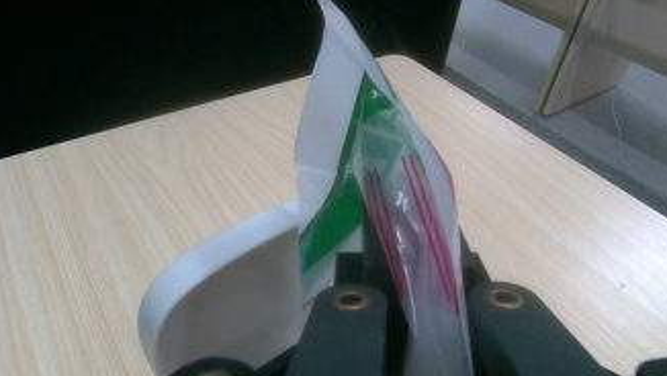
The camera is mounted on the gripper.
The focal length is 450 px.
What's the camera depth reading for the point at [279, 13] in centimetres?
70.6 cm.
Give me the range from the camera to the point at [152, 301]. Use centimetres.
11.4 cm.
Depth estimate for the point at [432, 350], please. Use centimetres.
7.2 cm.
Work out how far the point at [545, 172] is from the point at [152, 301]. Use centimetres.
41.7 cm.
